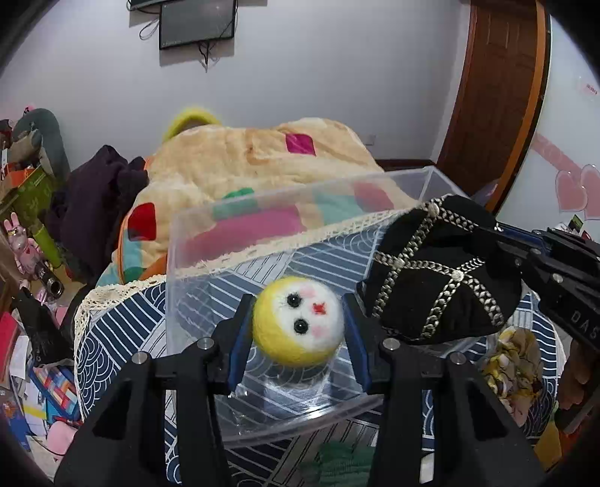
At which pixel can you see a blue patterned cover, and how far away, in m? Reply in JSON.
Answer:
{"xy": [113, 337], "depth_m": 0.157}

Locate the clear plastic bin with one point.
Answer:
[284,423]

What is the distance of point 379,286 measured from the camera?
0.15m

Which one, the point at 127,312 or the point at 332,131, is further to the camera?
the point at 332,131

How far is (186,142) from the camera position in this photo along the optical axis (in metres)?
0.55

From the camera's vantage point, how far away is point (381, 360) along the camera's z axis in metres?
0.07

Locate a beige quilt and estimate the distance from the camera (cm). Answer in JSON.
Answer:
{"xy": [263, 150], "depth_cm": 56.8}

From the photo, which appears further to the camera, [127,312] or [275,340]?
[127,312]

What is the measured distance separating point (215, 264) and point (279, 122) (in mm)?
1361

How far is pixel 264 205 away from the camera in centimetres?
18.5

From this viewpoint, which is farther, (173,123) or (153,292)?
(173,123)

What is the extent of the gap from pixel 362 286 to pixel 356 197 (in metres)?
0.09

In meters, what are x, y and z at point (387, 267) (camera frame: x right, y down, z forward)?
(0.059, 0.017, 0.149)

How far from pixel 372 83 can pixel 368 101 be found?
149 millimetres

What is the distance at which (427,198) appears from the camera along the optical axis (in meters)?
0.23

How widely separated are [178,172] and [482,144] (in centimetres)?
216.8

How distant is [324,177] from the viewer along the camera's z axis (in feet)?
1.70

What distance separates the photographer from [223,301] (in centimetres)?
19.3

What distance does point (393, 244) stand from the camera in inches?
5.97

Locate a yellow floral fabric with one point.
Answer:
(513, 359)

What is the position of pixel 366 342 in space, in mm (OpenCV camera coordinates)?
(25, 38, 79)

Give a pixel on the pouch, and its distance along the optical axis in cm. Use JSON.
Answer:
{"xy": [438, 277], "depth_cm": 11.2}
